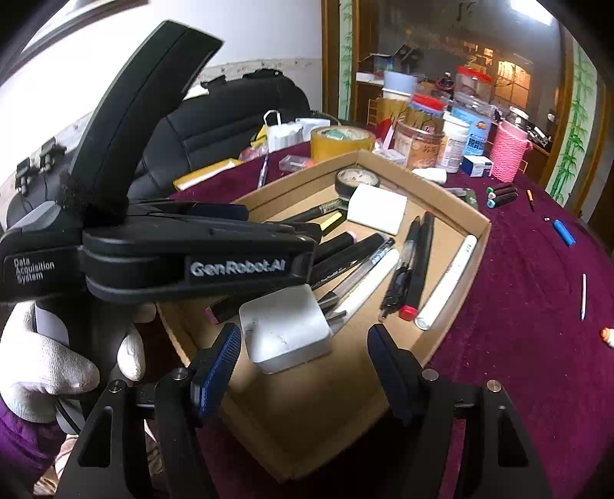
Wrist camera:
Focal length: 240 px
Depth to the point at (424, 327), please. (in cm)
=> 16.2 cm
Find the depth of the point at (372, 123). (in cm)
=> 123.5 cm
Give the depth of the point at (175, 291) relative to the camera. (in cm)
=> 6.2 cm
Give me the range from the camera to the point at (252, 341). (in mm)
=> 132 mm
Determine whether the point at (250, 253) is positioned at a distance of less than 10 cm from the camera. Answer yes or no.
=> yes
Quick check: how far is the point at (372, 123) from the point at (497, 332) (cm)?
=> 145.4 cm
